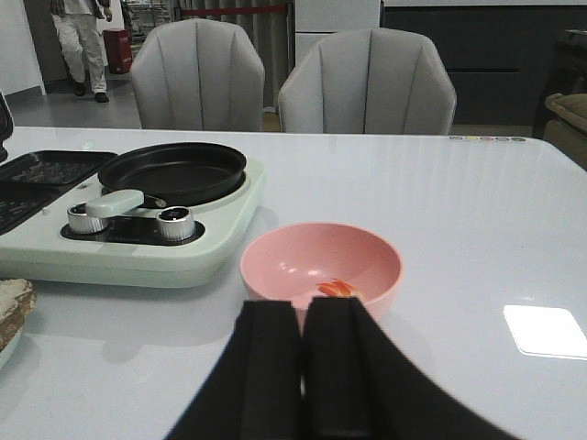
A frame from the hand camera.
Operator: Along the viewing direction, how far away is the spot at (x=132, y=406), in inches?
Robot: 12.3 in
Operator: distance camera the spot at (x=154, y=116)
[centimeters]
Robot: 168.5 cm
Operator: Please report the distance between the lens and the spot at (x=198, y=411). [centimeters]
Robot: 7.4 cm
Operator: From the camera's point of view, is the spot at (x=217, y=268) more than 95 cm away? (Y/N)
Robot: N
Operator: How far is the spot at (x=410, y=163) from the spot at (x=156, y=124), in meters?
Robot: 1.208 m
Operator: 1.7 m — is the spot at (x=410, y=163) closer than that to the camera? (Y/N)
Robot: Y
